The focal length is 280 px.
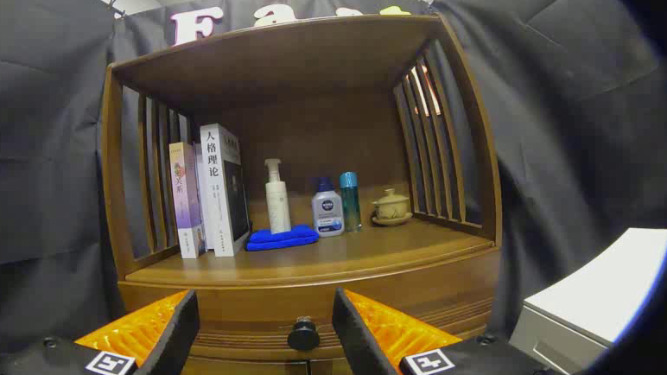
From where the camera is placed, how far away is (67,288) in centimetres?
51.3

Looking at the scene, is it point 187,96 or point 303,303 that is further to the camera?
point 187,96

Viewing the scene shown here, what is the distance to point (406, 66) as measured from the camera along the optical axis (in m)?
0.553

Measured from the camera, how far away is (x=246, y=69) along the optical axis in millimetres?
467

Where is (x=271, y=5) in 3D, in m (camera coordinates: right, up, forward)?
(-0.288, 1.213, 1.296)

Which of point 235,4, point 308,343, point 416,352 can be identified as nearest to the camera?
point 416,352

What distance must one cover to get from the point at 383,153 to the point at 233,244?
43.5cm

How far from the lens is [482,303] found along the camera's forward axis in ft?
1.086

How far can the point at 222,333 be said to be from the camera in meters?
0.307

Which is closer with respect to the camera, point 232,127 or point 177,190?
point 177,190

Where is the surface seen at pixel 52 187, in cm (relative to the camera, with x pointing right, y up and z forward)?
(-88.0, -0.5, 56.8)

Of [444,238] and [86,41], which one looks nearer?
[444,238]

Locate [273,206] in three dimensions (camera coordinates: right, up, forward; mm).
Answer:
(-121, -46, 567)

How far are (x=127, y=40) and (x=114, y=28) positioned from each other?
0.532ft

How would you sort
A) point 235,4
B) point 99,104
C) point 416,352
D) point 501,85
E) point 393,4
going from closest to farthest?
point 416,352 < point 99,104 < point 501,85 < point 235,4 < point 393,4

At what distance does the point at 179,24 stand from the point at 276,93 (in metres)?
1.128

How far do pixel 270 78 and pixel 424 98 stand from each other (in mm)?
315

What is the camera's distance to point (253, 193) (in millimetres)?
670

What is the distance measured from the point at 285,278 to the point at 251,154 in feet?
1.439

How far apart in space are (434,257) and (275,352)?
25.1cm

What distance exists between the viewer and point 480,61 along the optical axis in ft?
3.909

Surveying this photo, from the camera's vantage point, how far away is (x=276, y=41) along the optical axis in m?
0.392

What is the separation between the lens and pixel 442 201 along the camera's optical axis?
1.770 feet
